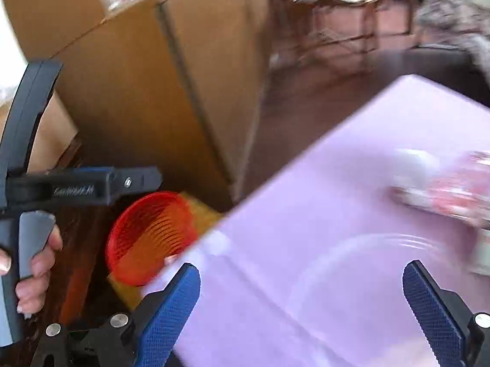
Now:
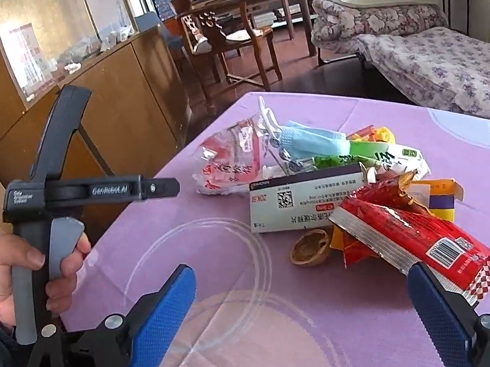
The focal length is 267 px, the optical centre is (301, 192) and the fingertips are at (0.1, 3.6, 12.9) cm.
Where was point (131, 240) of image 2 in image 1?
[288, 232]
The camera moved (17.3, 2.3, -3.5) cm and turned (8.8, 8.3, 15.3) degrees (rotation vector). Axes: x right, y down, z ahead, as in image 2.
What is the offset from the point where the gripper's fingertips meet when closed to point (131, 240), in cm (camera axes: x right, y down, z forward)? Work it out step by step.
Same point in image 1: (288, 232)
Lens distortion: too large to triangulate
Depth by eye ≈ 26.5 cm
Right of the camera ≈ -20.1 cm
Down from the camera ≈ 5.8 cm
Offset = (right, down, depth) − fingertips = (-20.1, 5.8, 26.5) − (0.1, 3.6, 12.9) = (-20.2, 2.2, 13.6) cm
Between the fingers? no
